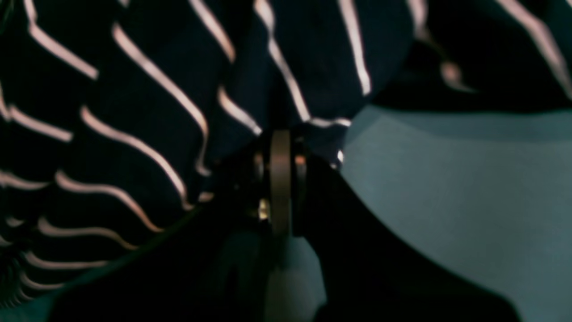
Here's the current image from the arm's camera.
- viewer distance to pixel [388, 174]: 11.4 centimeters
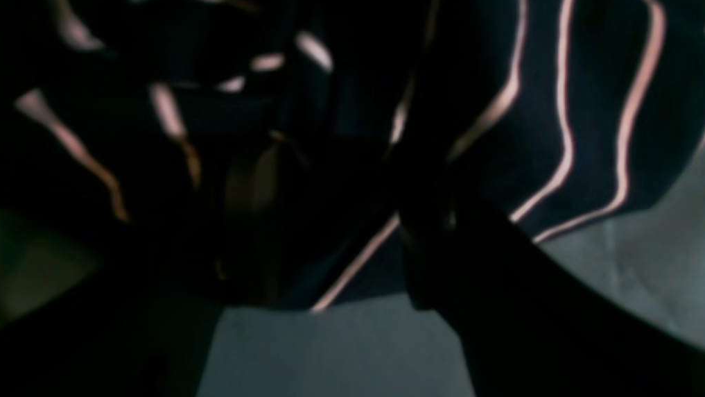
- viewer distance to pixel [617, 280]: 15.5 centimeters
